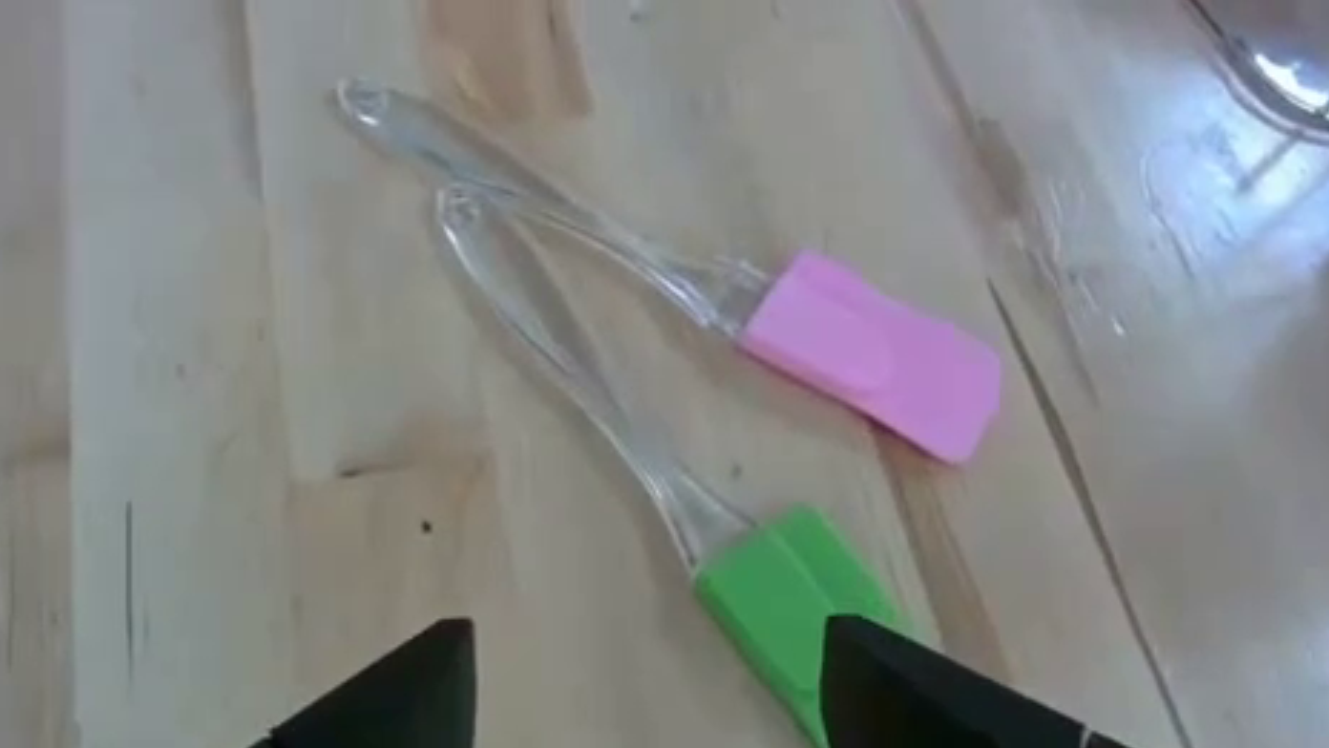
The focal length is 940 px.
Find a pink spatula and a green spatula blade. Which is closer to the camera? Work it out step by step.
Pink spatula: pixel (877, 353), depth ~ 22.0 cm
Green spatula blade: pixel (789, 580), depth ~ 19.8 cm
Comparison: 19.8 < 22.0
Answer: green spatula blade
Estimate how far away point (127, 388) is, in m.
0.21
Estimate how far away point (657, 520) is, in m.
0.21
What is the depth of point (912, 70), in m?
0.26
